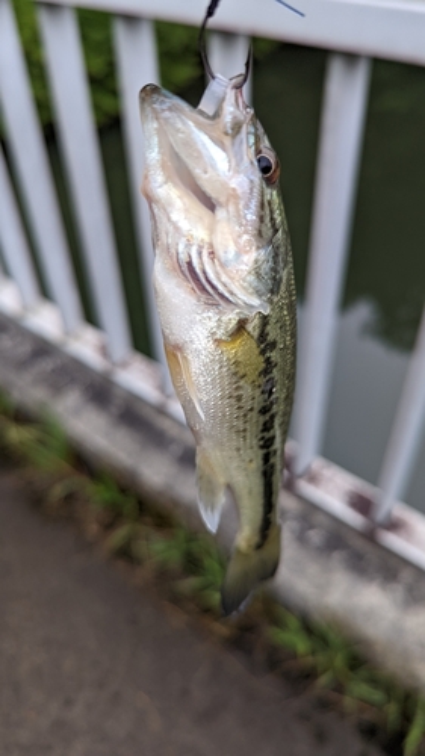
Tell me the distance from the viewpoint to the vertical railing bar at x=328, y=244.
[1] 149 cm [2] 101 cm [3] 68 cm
1
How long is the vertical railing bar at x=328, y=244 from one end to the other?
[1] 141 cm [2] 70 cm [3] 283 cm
2
